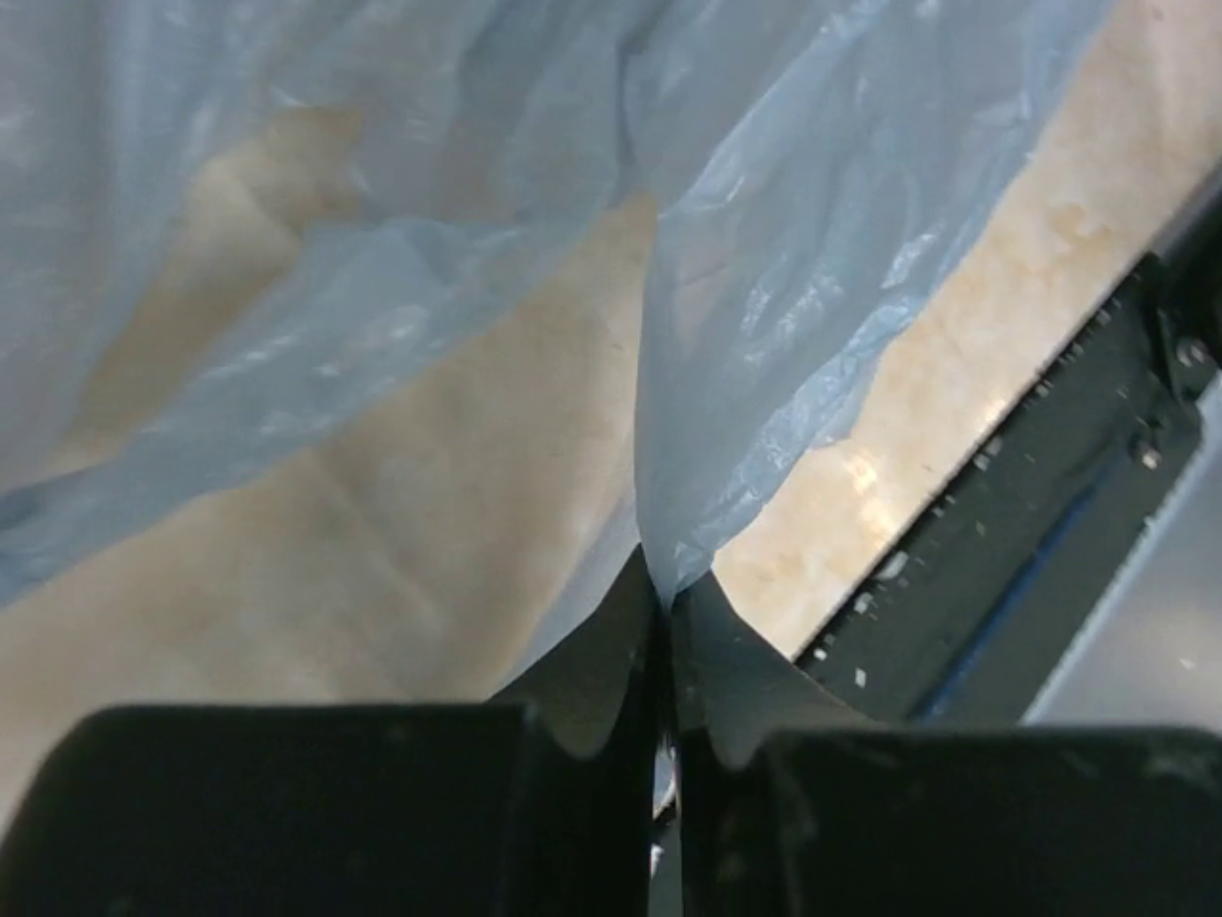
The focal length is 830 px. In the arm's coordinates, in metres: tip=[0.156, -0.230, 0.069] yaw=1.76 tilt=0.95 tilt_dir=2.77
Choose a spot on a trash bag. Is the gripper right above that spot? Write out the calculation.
Trash bag: pixel (94, 373)
Where the gripper would land: (519, 517)
Gap right in the picture ≈ -0.082 m
Gap up in the picture ≈ 0.034 m
Picture right, in the arm's axes = (cos(yaw), sin(yaw)) = (cos(1.76), sin(1.76)) = (-0.188, 0.982)
Picture up, in the arm's axes = (-sin(yaw), cos(yaw)) = (-0.982, -0.188)
Move = gap right · picture right + gap up · picture up = -0.082 · (-0.188, 0.982) + 0.034 · (-0.982, -0.188) = (-0.018, -0.087) m
New position = tip + move = (0.156, -0.230) + (-0.018, -0.087) = (0.138, -0.317) m
Distance to move = √((-0.018)² + (-0.087)²) = 0.089 m
Lined up (within 0.02 m)? 0.089 ≥ 0.02, so no
